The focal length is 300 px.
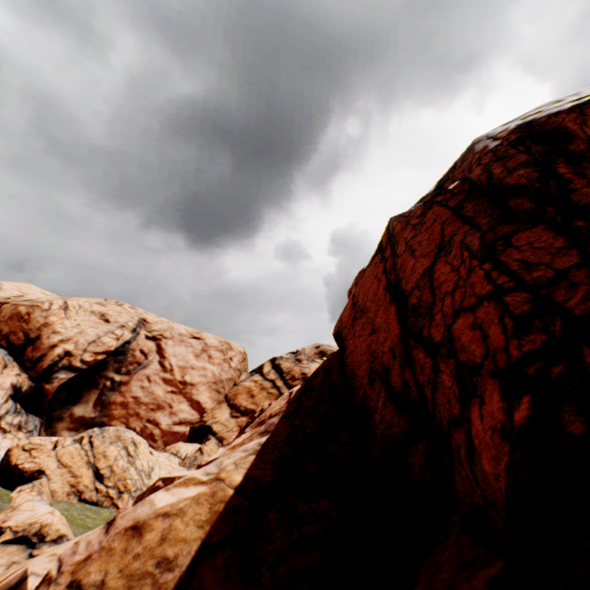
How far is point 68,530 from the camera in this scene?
13.6 m

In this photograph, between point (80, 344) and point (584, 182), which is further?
point (80, 344)

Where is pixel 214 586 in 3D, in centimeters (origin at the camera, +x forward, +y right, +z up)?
(669, -180, -652)

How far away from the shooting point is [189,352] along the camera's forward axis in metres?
38.8

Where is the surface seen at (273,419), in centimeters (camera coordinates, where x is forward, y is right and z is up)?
(1176, -86, -491)

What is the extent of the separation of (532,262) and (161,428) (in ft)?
119

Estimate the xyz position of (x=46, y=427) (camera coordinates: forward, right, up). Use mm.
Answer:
(28652, -23817, -12660)

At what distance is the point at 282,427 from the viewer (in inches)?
431

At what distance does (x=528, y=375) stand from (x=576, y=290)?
1786mm

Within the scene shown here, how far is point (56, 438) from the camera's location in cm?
2136

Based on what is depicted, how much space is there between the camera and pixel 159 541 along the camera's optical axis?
7.06 metres

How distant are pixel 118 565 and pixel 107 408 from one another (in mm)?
29981

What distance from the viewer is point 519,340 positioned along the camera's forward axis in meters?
5.30

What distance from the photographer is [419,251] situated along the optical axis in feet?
31.2

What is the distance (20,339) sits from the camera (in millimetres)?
28442

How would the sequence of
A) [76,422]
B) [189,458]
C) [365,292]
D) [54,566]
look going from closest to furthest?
[54,566] < [365,292] < [189,458] < [76,422]

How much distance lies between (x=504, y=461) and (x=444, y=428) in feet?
5.52

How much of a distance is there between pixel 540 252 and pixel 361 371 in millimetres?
6746

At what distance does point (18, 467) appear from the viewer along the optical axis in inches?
733

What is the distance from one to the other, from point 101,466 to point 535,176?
88.9 feet

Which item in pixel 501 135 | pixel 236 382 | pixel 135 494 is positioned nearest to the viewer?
pixel 501 135

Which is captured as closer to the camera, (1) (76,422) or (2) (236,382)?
(1) (76,422)
